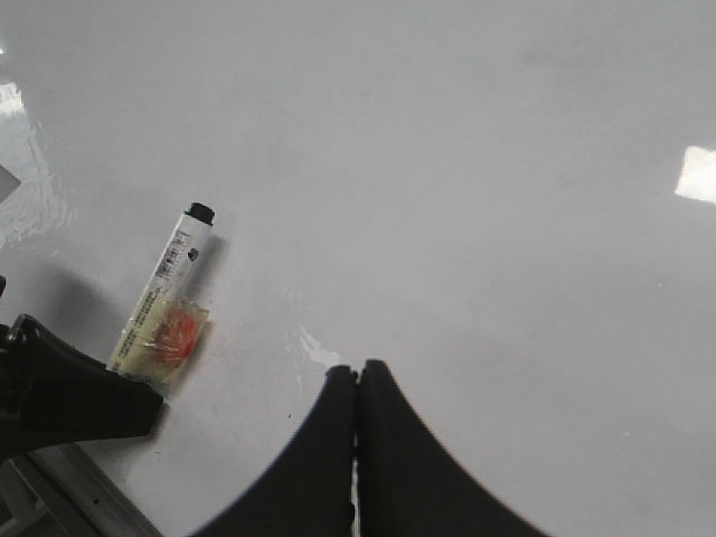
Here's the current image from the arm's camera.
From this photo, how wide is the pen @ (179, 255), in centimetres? 1.7 cm or so.
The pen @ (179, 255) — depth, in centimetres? I'd say 29.6 cm.
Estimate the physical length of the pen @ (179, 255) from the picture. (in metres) Estimated 0.096 m.
